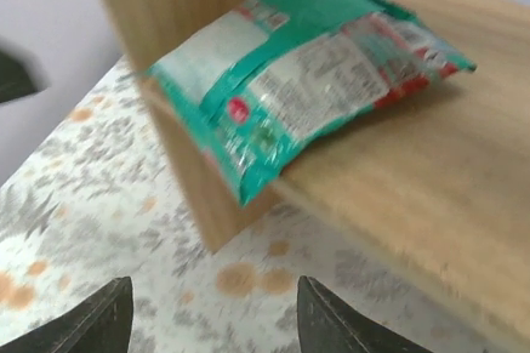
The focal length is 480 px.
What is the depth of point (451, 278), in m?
0.195
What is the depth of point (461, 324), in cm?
39.6
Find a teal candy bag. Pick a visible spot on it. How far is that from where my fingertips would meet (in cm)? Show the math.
Where the fingertips would meet: at (213, 289), depth ~ 14.9 cm
Teal candy bag: at (315, 52), depth ~ 25.1 cm
Forward = object depth - fingertip depth = 25.1 - 14.9 = 10.2 cm
Right of the fingertips ~ 5.3 cm
Down from the fingertips ~ -11.2 cm
Distance = sqrt(forward**2 + right**2 + down**2) = sqrt(10.2**2 + 5.3**2 + (-11.2)**2) = 16.0 cm
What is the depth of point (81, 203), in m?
0.594
